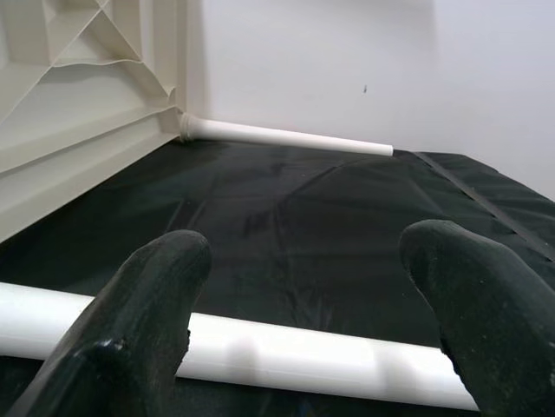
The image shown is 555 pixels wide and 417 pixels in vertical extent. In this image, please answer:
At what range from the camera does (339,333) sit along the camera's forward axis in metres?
0.205

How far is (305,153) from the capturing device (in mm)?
575

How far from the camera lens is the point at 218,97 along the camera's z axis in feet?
2.137

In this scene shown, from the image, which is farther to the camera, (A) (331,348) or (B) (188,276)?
(A) (331,348)

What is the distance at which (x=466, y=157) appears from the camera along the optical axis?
65.0 centimetres

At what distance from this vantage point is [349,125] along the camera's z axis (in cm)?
67.1

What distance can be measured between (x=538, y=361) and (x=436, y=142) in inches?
27.33

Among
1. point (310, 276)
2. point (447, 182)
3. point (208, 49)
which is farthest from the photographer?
point (208, 49)

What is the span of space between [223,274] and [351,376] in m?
0.112

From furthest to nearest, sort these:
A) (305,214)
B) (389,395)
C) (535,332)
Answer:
(305,214) → (389,395) → (535,332)

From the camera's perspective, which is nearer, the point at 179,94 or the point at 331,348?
the point at 331,348

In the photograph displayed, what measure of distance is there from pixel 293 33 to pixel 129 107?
1.048 ft

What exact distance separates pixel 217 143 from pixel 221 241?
1.137 ft

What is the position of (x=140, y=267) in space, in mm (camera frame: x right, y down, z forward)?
(-28, 13, 72)

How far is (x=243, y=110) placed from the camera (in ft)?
2.168

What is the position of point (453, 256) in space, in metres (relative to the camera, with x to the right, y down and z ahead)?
(0.040, 0.012, 0.079)

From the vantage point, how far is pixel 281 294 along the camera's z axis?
23.3 cm

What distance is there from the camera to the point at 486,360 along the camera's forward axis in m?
0.067

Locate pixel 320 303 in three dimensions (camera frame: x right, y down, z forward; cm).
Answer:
(2.9, 6.5, 22.7)

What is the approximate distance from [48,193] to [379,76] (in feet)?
1.821

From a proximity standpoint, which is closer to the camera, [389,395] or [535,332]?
[535,332]

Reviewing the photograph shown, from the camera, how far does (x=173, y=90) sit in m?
0.606
